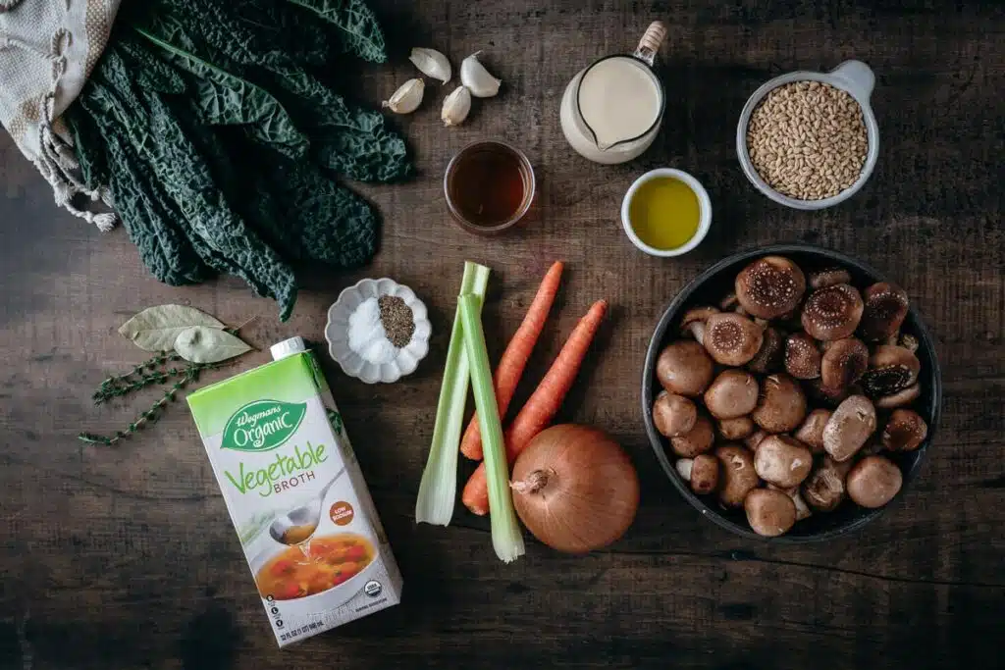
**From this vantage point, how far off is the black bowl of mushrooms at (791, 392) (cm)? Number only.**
66.6

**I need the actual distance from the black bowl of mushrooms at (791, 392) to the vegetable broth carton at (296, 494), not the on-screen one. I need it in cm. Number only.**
37.1

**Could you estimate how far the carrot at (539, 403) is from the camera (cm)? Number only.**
72.4

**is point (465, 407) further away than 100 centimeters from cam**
no

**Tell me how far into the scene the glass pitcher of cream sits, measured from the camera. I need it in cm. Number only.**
69.4

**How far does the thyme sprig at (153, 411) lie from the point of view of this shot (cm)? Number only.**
74.7

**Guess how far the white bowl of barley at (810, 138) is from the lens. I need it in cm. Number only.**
70.1

